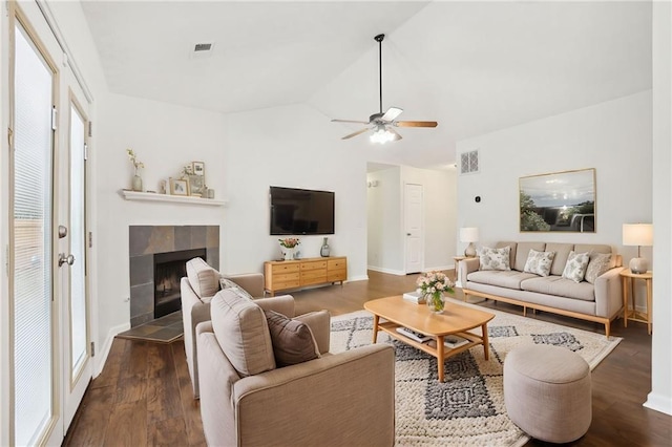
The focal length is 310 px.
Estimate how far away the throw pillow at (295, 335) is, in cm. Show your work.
Opposite edges: (271, 310), (283, 367)
Real span ≈ 25.0 cm
Apparent span = √((283 − 271)² + (367 − 310)²) = 58 px
Depth = focal length × real span ÷ apparent span = 310 × 25.0 ÷ 58 = 133.6 cm
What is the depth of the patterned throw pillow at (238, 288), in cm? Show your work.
Opposite edges: (220, 285), (253, 297)
Real span ≈ 26.7 cm
Apparent span = √((253 − 220)² + (297 − 285)²) = 35 px
Depth = focal length × real span ÷ apparent span = 310 × 26.7 ÷ 35 = 236.5 cm
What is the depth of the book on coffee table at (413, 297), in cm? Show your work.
Opposite edges: (402, 294), (425, 301)
Real span ≈ 24.0 cm
Apparent span = √((425 − 402)² + (301 − 294)²) = 24 px
Depth = focal length × real span ÷ apparent span = 310 × 24.0 ÷ 24 = 310.0 cm
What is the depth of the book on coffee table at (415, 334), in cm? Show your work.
Opposite edges: (396, 328), (428, 341)
Real span ≈ 30.3 cm
Apparent span = √((428 − 396)² + (341 − 328)²) = 35 px
Depth = focal length × real span ÷ apparent span = 310 × 30.3 ÷ 35 = 268.4 cm
